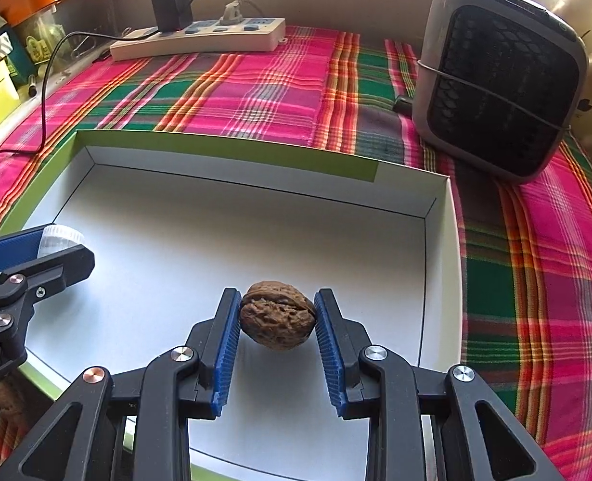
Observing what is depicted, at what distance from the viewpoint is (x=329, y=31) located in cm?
34.3

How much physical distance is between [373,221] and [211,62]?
0.855 feet

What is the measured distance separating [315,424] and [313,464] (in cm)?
1.8

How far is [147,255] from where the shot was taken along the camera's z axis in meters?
0.144

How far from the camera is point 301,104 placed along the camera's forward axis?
0.224 metres

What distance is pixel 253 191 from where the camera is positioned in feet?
0.548

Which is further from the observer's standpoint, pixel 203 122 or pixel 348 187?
pixel 203 122

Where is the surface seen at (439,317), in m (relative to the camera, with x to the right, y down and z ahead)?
(0.060, 0.032, 0.110)

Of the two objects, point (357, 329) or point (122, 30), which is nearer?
point (357, 329)

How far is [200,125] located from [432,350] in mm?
210

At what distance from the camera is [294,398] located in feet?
0.361

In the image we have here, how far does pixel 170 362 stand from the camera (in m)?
0.070

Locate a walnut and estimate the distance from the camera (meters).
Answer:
(277, 322), 0.105 meters

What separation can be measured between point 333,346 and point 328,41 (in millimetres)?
371

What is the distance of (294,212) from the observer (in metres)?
0.160

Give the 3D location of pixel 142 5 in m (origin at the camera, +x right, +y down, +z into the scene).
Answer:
(-0.279, -0.439, 0.366)

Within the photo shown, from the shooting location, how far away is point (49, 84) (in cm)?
30.8

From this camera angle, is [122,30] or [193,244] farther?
[122,30]
